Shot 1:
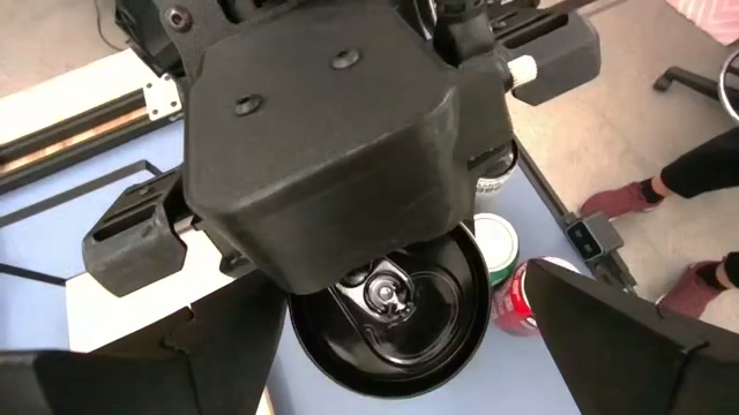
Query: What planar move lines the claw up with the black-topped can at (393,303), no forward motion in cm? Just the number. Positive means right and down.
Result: [-0.4, 0.3]
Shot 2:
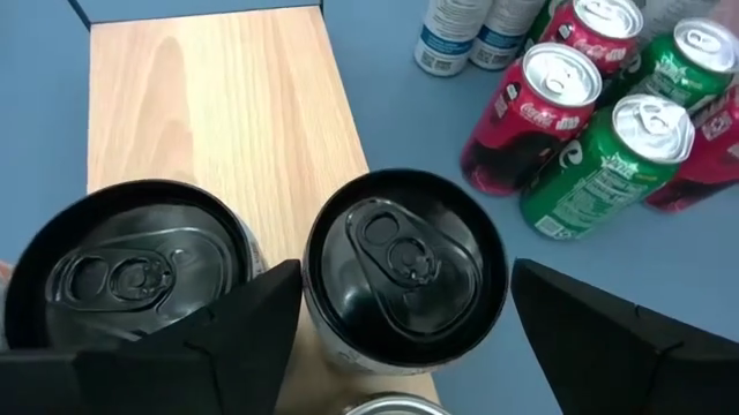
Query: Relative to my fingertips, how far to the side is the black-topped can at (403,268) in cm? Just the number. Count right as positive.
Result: -0.2
